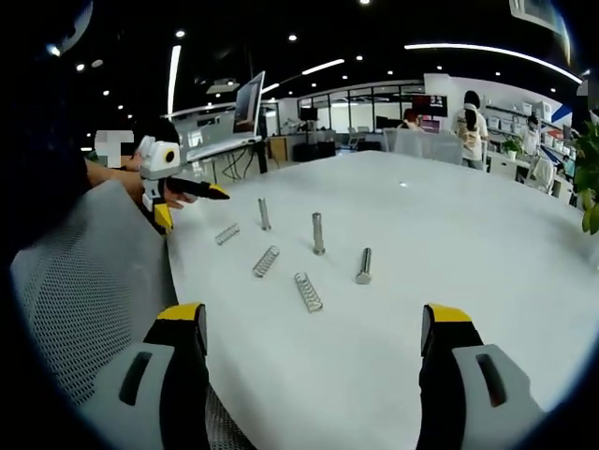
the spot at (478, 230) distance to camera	11 inches
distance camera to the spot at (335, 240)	12 inches
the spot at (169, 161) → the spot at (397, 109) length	223 inches
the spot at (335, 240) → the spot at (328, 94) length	232 inches
